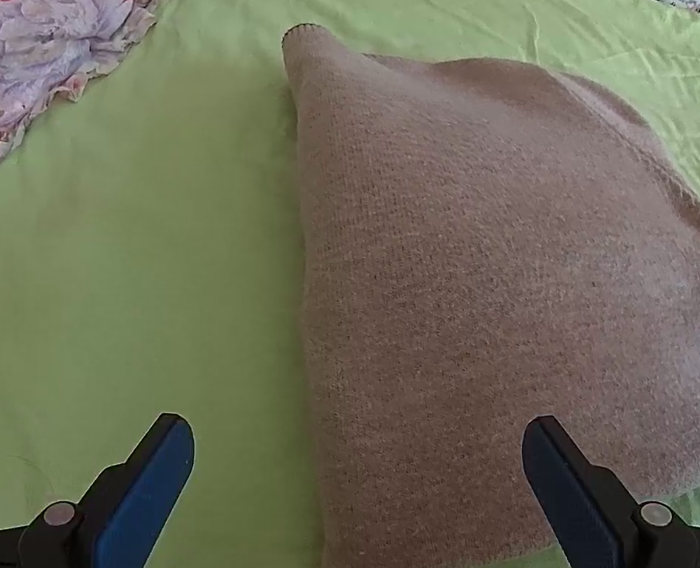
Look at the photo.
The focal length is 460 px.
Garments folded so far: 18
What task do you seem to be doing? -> Probably folding or arranging clothing.
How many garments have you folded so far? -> I have folded 18 garments so far.
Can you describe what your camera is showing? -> A brownish knitted garment lies on a green sheet between my two gripper fingers, with a bit of ruffled, floral-looking fabric in the top left corner.
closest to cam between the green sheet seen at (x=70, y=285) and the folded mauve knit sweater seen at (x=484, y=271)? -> folded mauve knit sweater
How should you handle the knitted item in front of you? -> Grip it gently by a thick folded edge and lift slowly so the knit doesn't snag or stretch.
